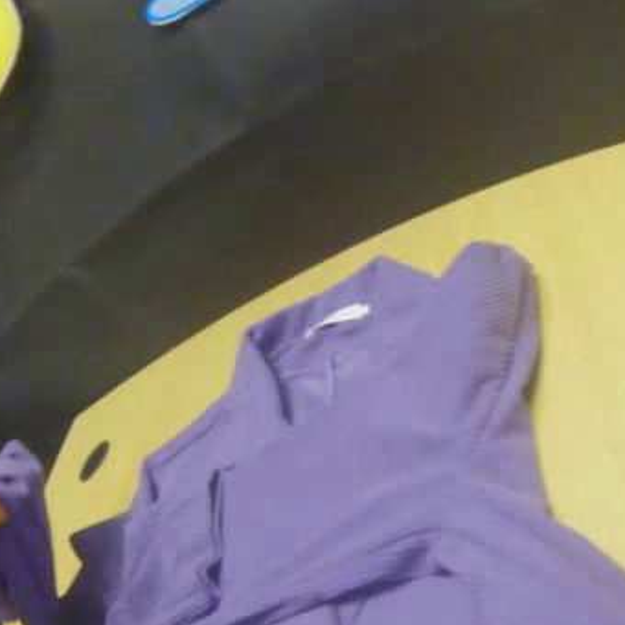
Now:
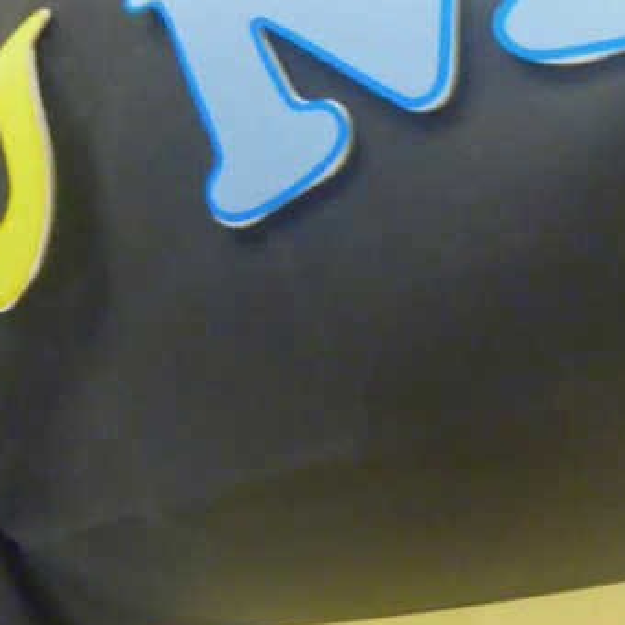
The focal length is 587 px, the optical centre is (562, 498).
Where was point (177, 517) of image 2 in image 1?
[89, 278]
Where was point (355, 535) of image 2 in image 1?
[245, 228]
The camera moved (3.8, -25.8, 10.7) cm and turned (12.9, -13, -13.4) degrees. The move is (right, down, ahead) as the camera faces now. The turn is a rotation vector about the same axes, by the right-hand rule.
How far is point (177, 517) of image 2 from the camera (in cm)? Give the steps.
Match in image 1: (89, 278)
Lens distortion: too large to triangulate
Depth by eye ≈ 45.3 cm
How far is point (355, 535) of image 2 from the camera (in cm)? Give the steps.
Match in image 1: (245, 228)
Lens distortion: too large to triangulate
Depth by eye ≈ 43.9 cm
